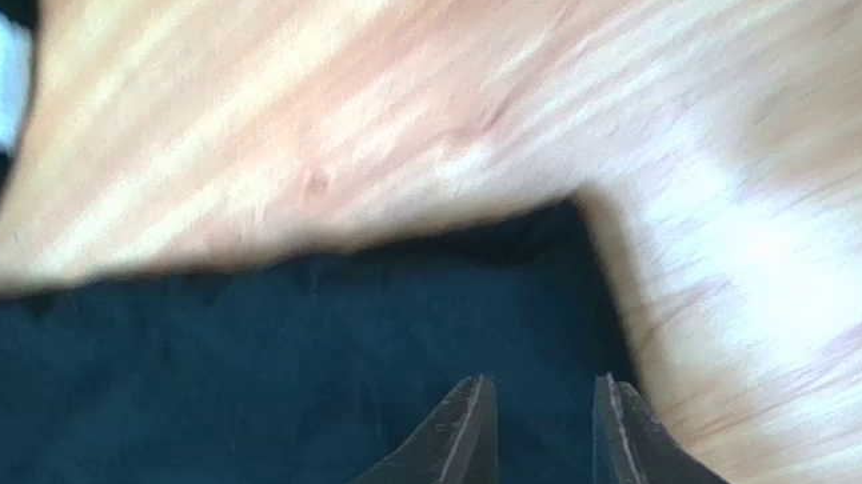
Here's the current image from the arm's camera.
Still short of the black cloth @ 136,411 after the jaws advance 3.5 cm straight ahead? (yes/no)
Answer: Yes
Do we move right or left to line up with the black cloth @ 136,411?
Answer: left
